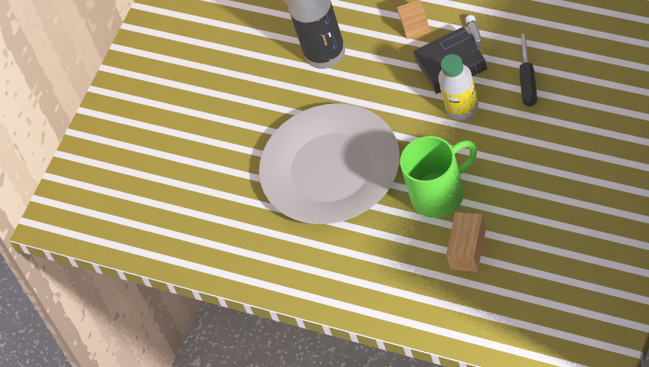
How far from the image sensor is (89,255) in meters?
3.038

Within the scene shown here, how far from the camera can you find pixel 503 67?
10.090 ft

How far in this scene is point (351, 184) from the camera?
3.012m

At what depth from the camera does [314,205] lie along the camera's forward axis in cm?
300.1

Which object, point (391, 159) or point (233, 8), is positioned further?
point (233, 8)

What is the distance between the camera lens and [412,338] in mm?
2866

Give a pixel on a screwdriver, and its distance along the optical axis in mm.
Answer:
[527,78], 3032 mm

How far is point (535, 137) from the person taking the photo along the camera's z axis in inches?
118.15

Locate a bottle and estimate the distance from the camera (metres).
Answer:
(458,89), 2.976 metres

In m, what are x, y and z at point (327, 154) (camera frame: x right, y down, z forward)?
(0.005, -0.043, 3.048)

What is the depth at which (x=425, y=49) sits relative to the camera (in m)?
3.087

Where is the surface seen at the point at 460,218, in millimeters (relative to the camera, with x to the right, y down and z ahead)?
(187, 48, 2905)

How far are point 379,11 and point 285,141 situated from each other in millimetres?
266

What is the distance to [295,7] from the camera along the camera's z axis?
302.4cm

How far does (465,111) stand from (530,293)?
1.003 ft

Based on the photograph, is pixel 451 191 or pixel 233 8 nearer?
pixel 451 191

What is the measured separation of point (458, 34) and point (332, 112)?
8.58 inches

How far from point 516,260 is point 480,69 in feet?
1.061
